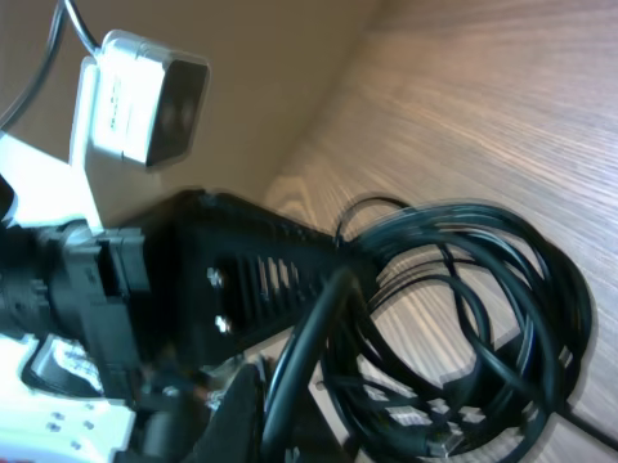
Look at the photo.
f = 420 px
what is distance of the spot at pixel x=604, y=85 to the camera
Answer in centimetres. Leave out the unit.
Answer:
31.9
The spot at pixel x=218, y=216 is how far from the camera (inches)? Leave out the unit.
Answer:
6.3
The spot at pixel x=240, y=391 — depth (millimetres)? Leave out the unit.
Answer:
75
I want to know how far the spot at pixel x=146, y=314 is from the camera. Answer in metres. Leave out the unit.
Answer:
0.146
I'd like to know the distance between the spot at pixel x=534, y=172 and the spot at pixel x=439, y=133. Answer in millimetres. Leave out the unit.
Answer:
140
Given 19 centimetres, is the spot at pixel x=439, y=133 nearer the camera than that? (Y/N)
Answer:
N
